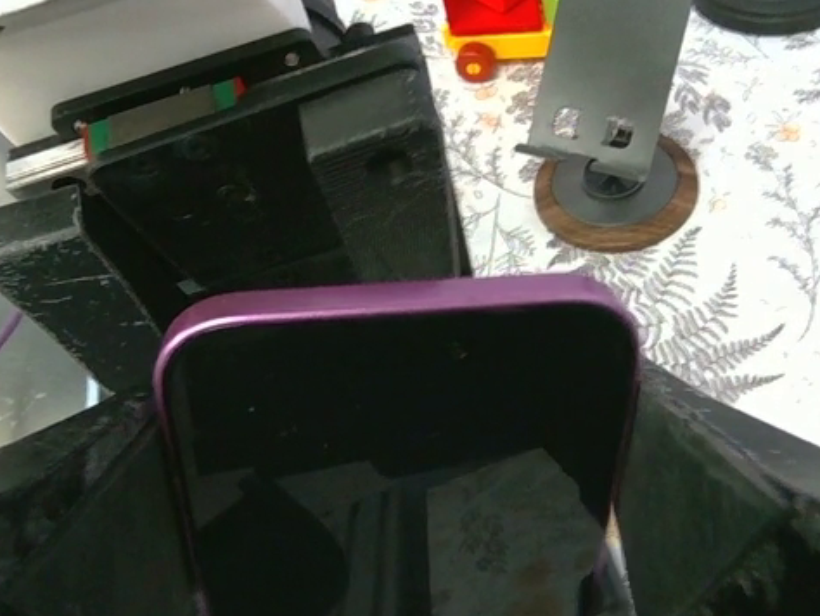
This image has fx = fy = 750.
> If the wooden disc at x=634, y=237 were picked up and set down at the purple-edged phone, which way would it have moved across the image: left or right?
Left.
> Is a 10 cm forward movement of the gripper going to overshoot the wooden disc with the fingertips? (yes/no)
No.
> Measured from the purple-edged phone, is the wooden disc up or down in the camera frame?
Up.
